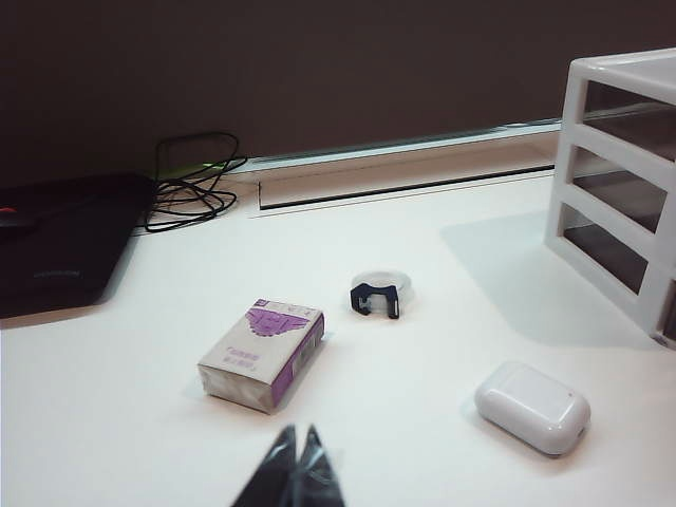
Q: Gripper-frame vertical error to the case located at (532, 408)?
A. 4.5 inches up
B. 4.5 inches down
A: B.
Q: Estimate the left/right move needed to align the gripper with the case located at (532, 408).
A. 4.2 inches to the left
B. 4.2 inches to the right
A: B.
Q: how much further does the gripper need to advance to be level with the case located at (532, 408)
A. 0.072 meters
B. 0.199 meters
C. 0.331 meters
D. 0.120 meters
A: D.
